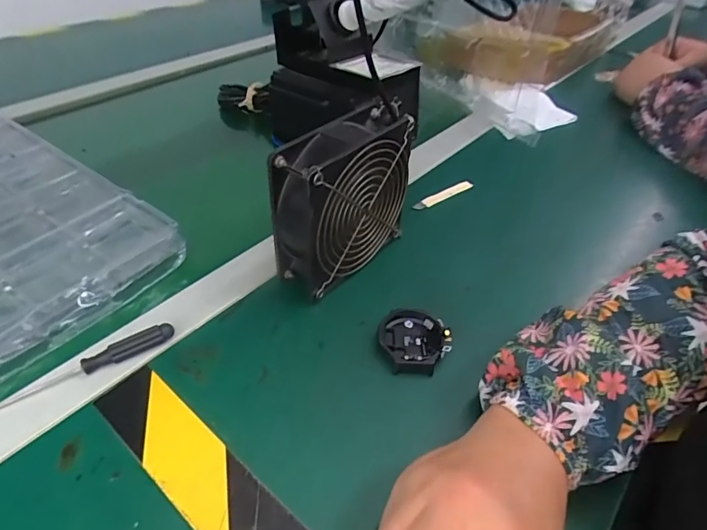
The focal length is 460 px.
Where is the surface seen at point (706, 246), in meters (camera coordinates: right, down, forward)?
(0.228, -0.012, 0.295)

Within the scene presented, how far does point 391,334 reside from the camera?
0.34m

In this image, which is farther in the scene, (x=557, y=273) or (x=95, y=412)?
(x=557, y=273)

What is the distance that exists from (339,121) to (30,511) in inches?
12.10

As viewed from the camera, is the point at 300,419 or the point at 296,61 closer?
the point at 300,419

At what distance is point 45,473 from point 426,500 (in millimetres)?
217

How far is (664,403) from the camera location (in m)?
0.26

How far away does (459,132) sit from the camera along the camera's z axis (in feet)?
2.07

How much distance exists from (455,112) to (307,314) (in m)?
0.43

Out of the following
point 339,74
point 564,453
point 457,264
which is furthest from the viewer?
point 457,264

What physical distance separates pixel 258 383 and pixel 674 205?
0.57m

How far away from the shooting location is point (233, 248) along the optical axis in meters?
0.60

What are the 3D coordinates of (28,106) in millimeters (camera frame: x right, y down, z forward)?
(-530, -259, 744)

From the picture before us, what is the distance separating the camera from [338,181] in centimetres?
30.7

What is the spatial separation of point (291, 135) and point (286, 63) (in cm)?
8.4

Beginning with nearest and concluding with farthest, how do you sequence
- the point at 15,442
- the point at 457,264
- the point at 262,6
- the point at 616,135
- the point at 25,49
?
1. the point at 15,442
2. the point at 457,264
3. the point at 616,135
4. the point at 25,49
5. the point at 262,6

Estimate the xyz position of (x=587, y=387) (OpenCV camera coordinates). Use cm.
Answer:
(12.7, 6.7, 24.7)

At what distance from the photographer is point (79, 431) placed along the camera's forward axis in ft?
0.91

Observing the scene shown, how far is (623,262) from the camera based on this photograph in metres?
0.61

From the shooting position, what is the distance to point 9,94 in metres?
0.83

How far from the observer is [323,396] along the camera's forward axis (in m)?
0.31

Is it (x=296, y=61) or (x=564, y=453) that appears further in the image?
(x=296, y=61)

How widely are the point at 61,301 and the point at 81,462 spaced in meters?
0.13
